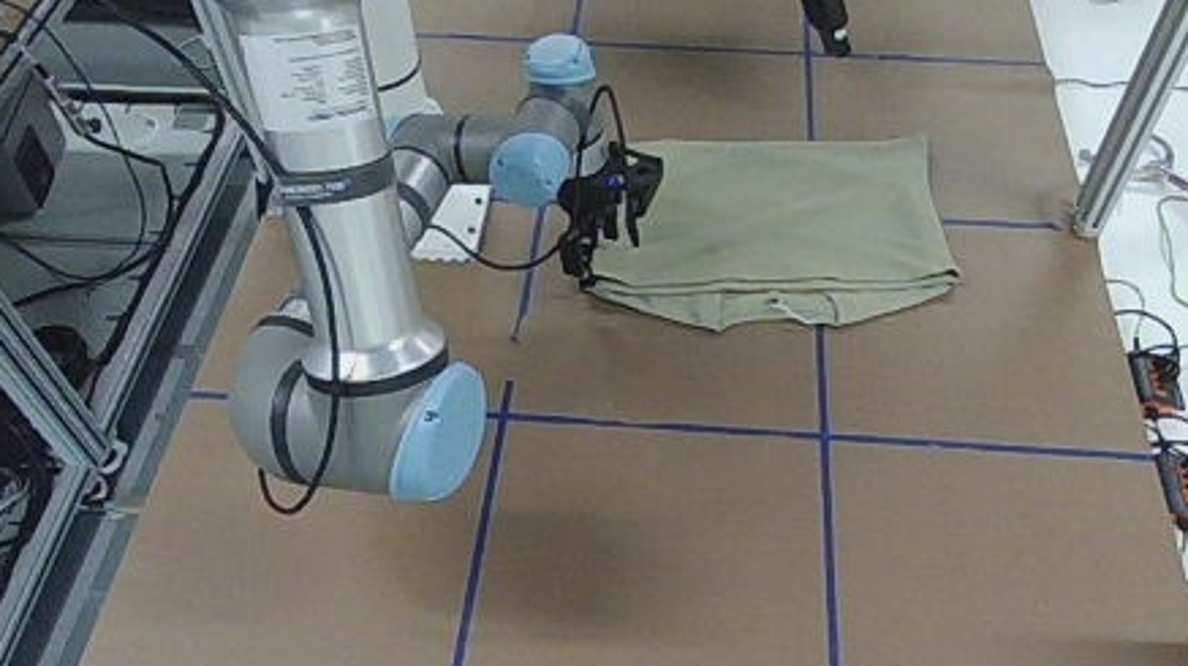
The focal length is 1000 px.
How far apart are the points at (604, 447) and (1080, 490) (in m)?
0.569
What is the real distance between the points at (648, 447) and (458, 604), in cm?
30.1
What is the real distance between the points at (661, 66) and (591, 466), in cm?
81.3
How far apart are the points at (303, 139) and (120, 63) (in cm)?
293.3
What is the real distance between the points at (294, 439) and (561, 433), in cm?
45.8
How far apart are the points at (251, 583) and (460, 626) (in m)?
0.244
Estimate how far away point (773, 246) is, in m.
1.420
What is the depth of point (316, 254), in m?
0.732
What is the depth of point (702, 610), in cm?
110.1
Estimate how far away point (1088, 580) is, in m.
1.123
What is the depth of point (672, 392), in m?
1.273
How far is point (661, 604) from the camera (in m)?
1.108
